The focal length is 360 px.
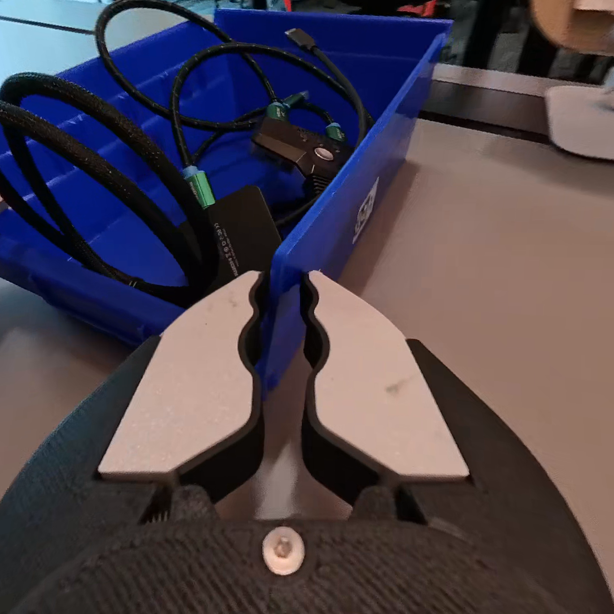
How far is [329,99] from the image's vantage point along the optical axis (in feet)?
1.045

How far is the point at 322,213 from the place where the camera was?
0.455 feet

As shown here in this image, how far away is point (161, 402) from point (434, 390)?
5.9cm

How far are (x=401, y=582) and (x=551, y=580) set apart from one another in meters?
0.023

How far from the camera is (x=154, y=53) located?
0.275m

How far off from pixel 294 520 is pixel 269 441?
0.415 feet

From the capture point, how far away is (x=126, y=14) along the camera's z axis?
66.4cm

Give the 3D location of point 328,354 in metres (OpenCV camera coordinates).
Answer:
(0.005, 0.012, 0.090)

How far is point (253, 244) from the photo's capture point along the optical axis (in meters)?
0.195

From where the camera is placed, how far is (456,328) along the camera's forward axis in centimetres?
21.9

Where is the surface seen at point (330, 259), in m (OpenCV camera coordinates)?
(0.011, -0.024, 0.182)

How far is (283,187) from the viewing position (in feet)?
0.964

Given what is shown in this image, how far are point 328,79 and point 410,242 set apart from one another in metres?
0.136

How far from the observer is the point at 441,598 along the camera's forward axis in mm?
48

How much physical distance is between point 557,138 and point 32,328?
46.3 centimetres

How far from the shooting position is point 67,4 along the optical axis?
0.758 m

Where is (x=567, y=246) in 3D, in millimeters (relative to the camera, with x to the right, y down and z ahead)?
(180, -43, 263)
